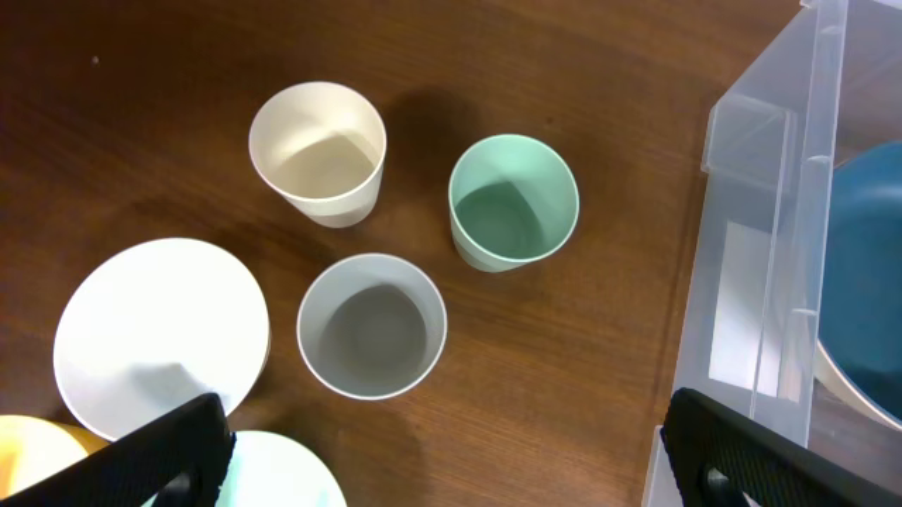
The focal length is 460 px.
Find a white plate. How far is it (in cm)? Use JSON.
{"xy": [161, 335], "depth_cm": 30.8}
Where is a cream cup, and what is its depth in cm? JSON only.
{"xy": [317, 152], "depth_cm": 32.4}
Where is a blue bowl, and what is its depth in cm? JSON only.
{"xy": [867, 268], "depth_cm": 36.0}
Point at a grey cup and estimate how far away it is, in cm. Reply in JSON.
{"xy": [372, 327], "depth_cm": 32.1}
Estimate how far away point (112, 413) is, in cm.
27.1
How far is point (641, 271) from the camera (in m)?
0.353
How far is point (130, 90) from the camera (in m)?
0.358
